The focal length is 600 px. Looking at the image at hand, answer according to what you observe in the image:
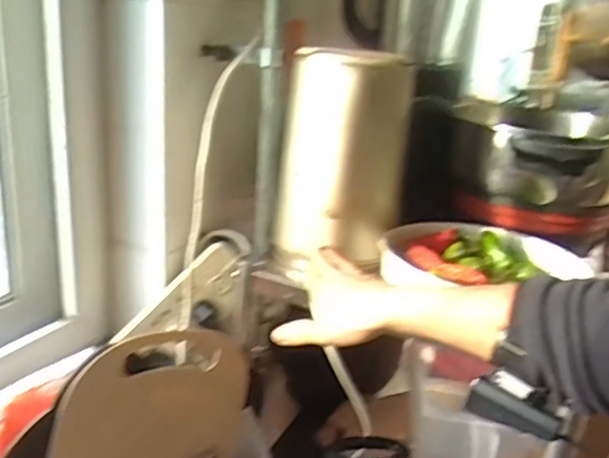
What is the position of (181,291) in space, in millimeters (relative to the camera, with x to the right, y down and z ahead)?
(-152, 77, 733)

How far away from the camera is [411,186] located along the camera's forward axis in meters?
0.76

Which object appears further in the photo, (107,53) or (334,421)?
(334,421)

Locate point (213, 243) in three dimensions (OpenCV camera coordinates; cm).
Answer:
(-12.0, 1.9, 78.5)

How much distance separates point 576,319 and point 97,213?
0.59 m

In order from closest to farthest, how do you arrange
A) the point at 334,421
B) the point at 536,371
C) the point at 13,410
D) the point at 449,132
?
1. the point at 536,371
2. the point at 13,410
3. the point at 449,132
4. the point at 334,421

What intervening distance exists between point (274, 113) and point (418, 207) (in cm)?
22.3

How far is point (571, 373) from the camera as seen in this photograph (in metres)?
0.40

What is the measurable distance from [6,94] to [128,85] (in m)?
0.14

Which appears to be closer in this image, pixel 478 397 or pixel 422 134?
pixel 478 397

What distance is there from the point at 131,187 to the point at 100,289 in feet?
0.50

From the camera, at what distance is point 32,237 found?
755 mm

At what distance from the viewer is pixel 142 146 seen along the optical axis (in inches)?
28.78

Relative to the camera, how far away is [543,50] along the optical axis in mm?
1568

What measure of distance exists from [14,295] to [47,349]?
0.277 feet

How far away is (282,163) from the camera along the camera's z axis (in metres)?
0.73

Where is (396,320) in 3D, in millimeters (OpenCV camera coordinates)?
(76, 76, 491)

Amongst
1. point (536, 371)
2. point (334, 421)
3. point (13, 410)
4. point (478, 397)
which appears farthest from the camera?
point (334, 421)

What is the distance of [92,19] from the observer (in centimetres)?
68.7

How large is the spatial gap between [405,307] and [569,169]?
10.96 inches

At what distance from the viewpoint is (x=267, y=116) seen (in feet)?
2.34

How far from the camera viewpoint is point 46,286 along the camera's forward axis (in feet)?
2.56

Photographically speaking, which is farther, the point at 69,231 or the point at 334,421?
the point at 334,421
